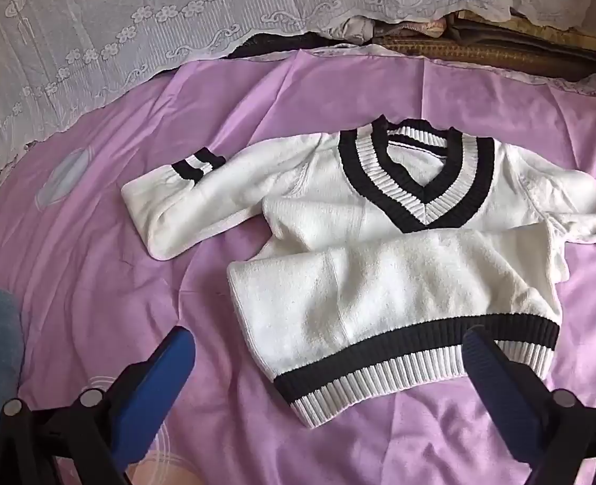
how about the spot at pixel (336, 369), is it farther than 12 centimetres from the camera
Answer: Yes
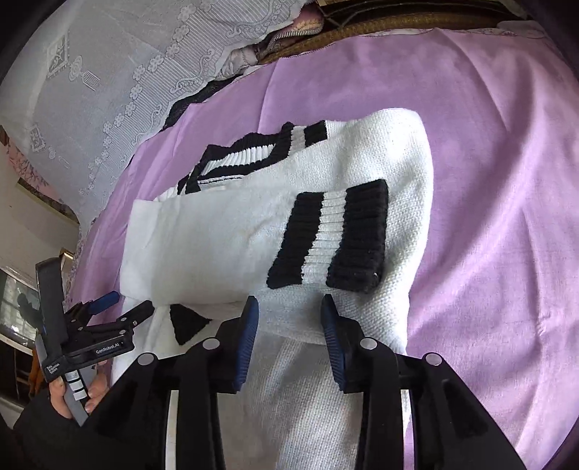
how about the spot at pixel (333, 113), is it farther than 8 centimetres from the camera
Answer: Yes
